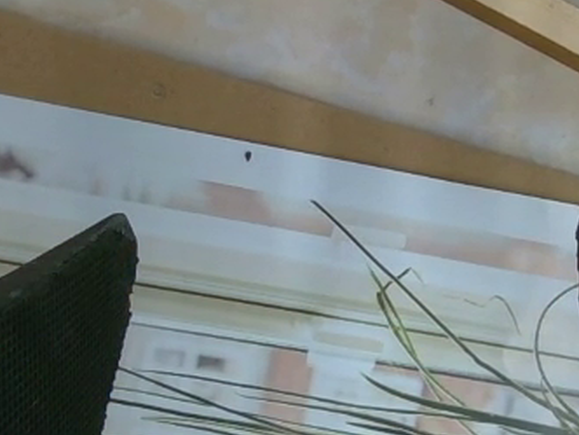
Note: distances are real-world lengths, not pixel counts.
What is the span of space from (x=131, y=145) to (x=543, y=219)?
15.2 cm

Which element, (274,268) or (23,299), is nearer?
(23,299)

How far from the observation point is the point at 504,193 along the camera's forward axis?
27.4cm

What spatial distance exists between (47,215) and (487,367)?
0.545 ft

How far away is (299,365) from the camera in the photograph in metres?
0.277

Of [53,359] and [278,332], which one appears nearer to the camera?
[53,359]

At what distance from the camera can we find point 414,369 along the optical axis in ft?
0.915

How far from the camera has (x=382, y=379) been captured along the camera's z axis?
10.98 inches

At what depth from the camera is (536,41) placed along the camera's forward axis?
26.2cm

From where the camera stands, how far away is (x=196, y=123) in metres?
0.268

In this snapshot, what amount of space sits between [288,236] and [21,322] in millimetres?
174

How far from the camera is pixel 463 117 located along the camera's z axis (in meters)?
0.272

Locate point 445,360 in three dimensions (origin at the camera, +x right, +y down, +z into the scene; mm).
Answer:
(58, 52, 279)

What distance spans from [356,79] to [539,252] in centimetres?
9.3

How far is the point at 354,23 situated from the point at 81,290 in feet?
0.575

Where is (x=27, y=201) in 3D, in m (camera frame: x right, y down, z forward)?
(-0.090, -0.006, 0.268)

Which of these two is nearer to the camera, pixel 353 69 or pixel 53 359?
pixel 53 359

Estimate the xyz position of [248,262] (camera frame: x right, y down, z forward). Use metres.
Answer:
(-0.014, 0.016, 0.273)

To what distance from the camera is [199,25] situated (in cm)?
26.6

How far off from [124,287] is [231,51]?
141mm

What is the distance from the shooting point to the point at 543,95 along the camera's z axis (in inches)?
10.72
